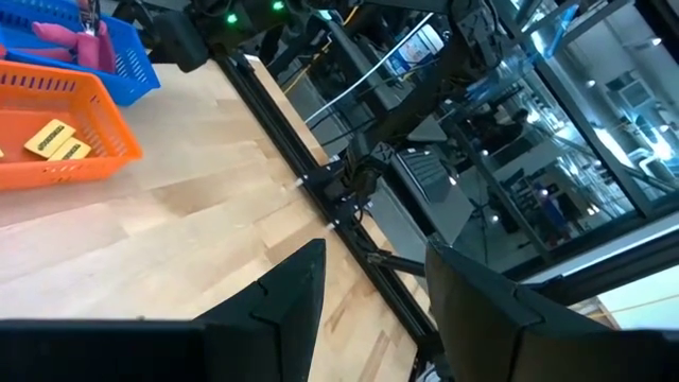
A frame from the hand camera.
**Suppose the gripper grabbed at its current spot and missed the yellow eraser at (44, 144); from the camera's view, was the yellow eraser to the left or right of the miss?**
left

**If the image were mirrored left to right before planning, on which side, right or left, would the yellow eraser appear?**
right

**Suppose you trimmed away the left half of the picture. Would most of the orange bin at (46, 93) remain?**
no

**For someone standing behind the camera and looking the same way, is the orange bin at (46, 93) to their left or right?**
left

